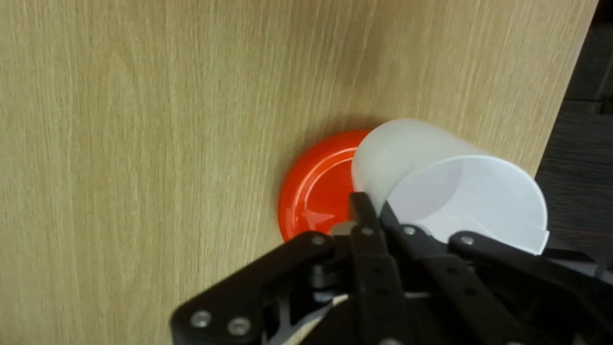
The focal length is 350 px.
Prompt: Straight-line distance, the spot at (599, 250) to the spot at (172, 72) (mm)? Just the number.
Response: 1585

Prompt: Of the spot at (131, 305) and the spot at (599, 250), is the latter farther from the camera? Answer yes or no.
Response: yes

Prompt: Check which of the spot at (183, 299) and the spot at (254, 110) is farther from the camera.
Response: spot at (183, 299)

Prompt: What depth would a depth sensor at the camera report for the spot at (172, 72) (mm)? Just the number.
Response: 256

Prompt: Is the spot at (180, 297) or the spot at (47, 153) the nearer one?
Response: spot at (47, 153)

